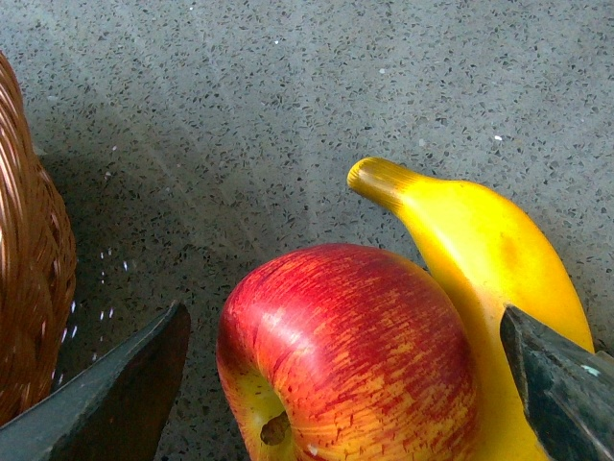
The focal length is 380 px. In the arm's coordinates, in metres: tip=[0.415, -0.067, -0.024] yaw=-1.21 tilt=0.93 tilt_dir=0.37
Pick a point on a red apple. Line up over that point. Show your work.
Red apple: pixel (355, 356)
Going straight down, the gripper lands at: (340, 316)
Gap right in the image ≈ 0.001 m
Gap up in the image ≈ -0.012 m
Image right, in the arm's axes = (cos(yaw), sin(yaw)) = (cos(-1.21), sin(-1.21)) = (0.353, -0.936)
Image up, in the arm's axes = (-sin(yaw), cos(yaw)) = (0.936, 0.353)
Move = gap right × image right + gap up × image up = 0.001 × (0.353, -0.936) + (-0.012) × (0.936, 0.353) = (-0.011, -0.005) m
Goal = tip + move = (0.415, -0.067) + (-0.011, -0.005) = (0.404, -0.072) m
Length of the move = √((-0.011)² + (-0.005)²) = 0.012 m
Lined up to begin with (within 0.02 m)? 0.012 < 0.02, so yes
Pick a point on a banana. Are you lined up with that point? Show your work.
Banana: pixel (480, 260)
Going straight down, the gripper lands at: (340, 316)
Gap right in the image ≈ 0.049 m
Gap up in the image ≈ 0.023 m
Image right, in the arm's axes = (cos(yaw), sin(yaw)) = (cos(-1.21), sin(-1.21)) = (0.353, -0.936)
Image up, in the arm's axes = (-sin(yaw), cos(yaw)) = (0.936, 0.353)
Move = gap right × image right + gap up × image up = 0.049 × (0.353, -0.936) + 0.023 × (0.936, 0.353) = (0.039, -0.038) m
Goal = tip + move = (0.415, -0.067) + (0.039, -0.038) = (0.454, -0.105) m
Length of the move = √(0.039² + (-0.038)²) = 0.054 m
Lined up (within 0.02 m)? 0.054 ≥ 0.02, so no
